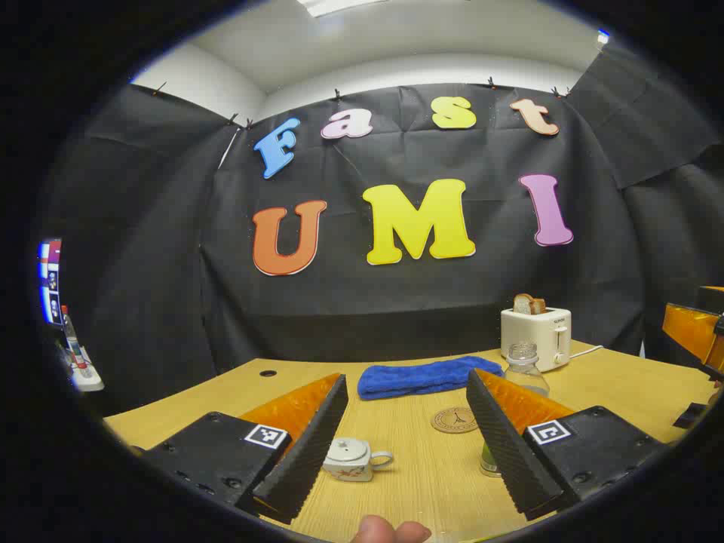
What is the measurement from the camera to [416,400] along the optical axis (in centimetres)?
39.0

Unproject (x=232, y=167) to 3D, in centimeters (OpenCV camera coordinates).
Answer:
(-59.6, -51.1, 86.6)

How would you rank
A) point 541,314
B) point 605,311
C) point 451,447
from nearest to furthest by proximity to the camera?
point 451,447
point 541,314
point 605,311

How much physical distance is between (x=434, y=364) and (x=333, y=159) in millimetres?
817

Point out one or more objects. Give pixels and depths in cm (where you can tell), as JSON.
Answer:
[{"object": "wooden table", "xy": [623, 385]}, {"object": "coaster", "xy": [454, 419], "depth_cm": 28.9}, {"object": "blue towel", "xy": [423, 375], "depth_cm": 43.9}, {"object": "teapot", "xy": [353, 458]}, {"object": "water bottle", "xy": [525, 369]}]

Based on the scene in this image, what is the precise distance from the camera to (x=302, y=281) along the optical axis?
74.2 cm

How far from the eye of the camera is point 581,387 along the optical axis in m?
0.247

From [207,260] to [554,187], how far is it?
129.1cm

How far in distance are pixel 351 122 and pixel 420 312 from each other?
85.7 cm

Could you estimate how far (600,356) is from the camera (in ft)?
1.055

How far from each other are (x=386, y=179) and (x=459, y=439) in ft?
2.579

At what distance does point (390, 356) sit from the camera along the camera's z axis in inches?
26.30

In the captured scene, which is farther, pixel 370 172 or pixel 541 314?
pixel 370 172

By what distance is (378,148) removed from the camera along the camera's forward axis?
2.488 ft

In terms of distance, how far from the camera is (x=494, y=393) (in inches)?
4.05

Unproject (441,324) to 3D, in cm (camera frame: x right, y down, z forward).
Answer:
(22.3, 17.3, 64.4)

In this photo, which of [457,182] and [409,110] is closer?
[457,182]

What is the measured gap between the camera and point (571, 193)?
1.820 ft
